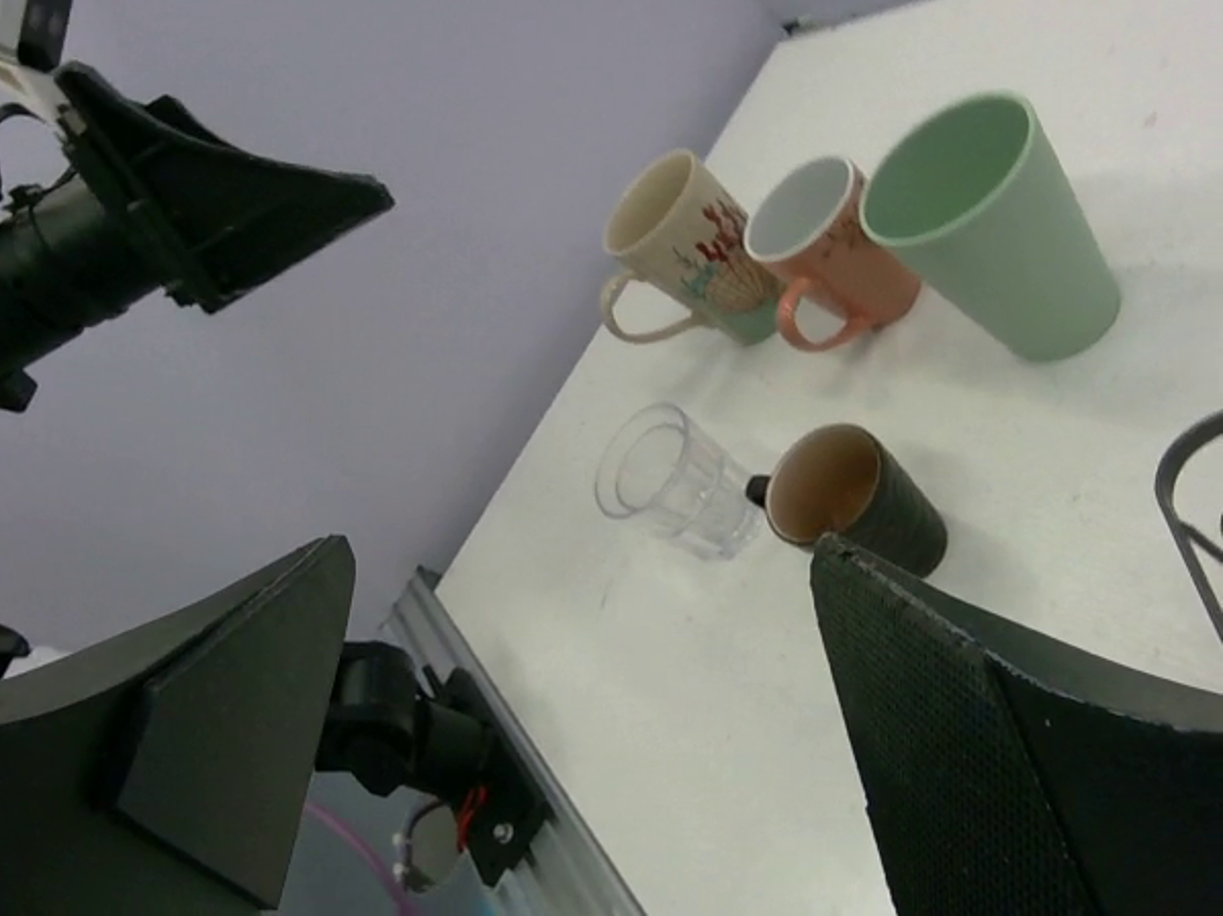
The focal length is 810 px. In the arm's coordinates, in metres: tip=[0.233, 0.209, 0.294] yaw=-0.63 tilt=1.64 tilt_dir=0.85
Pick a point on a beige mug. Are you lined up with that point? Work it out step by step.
Beige mug: at (675, 230)
Spot straight below the gripper: (1200, 879)
Error right in the picture: about -0.080 m
Error up in the picture: about 0.402 m
Picture right, in the arm's axes = (cos(yaw), sin(yaw)) = (cos(-0.63), sin(-0.63)) = (0.808, -0.589)
Picture up, in the arm's axes = (-sin(yaw), cos(yaw)) = (0.589, 0.808)
Move = error right * picture right + error up * picture up = -0.080 * (0.808, -0.589) + 0.402 * (0.589, 0.808) = (0.172, 0.372) m
New position = tip + move = (0.233, 0.209) + (0.172, 0.372) = (0.405, 0.581) m
Length of the move = sqrt(0.172^2 + 0.372^2) = 0.410 m
Lined up (within 0.02 m)? 0.410 >= 0.02, so no
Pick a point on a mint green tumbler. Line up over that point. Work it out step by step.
Mint green tumbler: at (980, 174)
Spot straight below the gripper: (1200, 879)
Error right in the picture: about 0.083 m, after correcting for the viewing angle (in raw pixels, the point is left of the landing spot)
Error up in the picture: about 0.297 m
Picture right, in the arm's axes = (cos(yaw), sin(yaw)) = (cos(-0.63), sin(-0.63)) = (0.808, -0.589)
Picture up, in the arm's axes = (-sin(yaw), cos(yaw)) = (0.589, 0.808)
Move = error right * picture right + error up * picture up = 0.083 * (0.808, -0.589) + 0.297 * (0.589, 0.808) = (0.242, 0.191) m
New position = tip + move = (0.233, 0.209) + (0.242, 0.191) = (0.475, 0.400) m
Length of the move = sqrt(0.242^2 + 0.191^2) = 0.308 m
Lined up before the move (within 0.02 m)? 0.308 >= 0.02, so no
